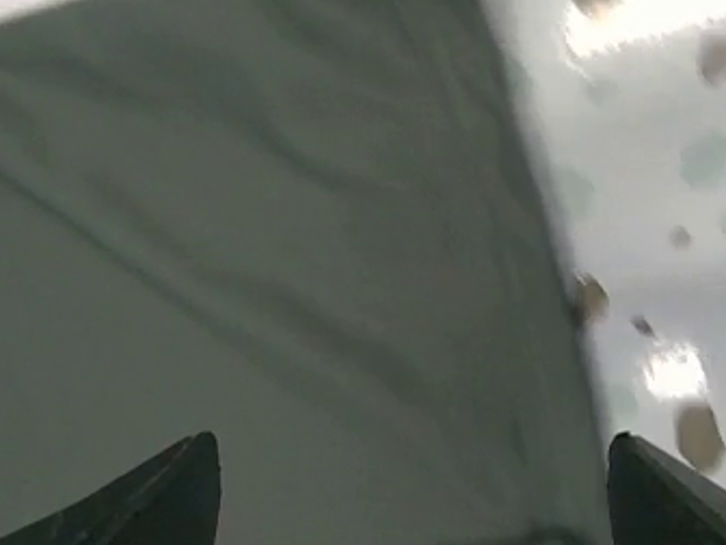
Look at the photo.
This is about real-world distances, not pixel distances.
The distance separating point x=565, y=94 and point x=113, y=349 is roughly 7 in.
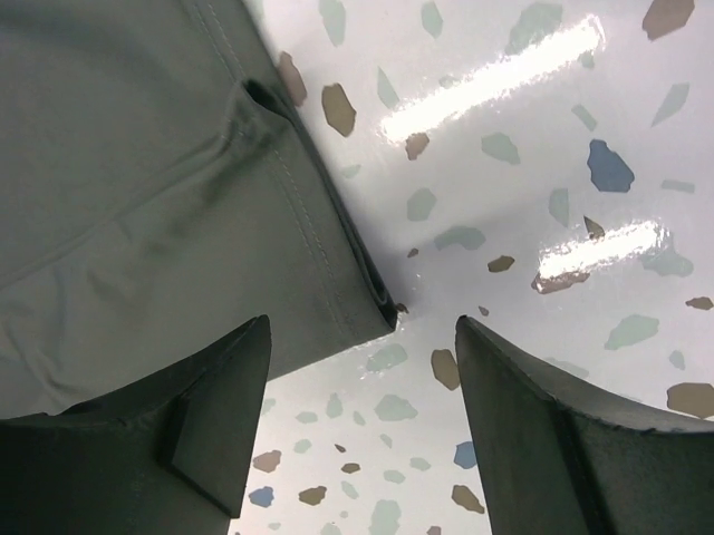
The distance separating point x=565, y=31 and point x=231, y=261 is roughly 6 in.
